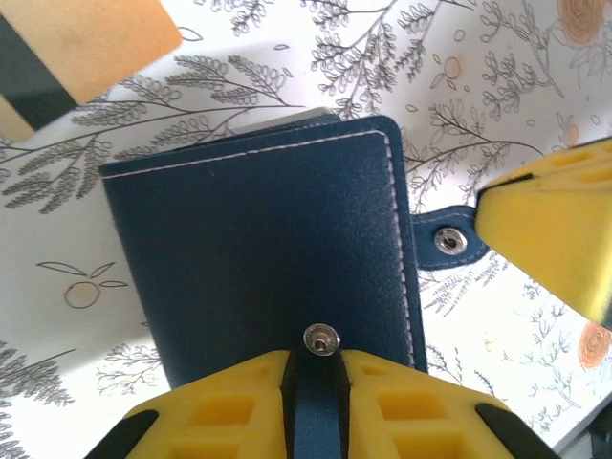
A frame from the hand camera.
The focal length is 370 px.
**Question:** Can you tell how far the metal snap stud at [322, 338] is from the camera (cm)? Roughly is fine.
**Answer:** 9 centimeters

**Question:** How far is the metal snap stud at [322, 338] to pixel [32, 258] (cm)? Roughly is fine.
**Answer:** 8 centimeters

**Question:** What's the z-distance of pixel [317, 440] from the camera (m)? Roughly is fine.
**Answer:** 0.10 meters

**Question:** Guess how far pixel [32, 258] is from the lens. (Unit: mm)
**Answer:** 99 millimeters

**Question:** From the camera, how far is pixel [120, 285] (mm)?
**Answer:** 110 millimeters

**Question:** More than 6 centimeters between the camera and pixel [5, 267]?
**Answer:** Yep

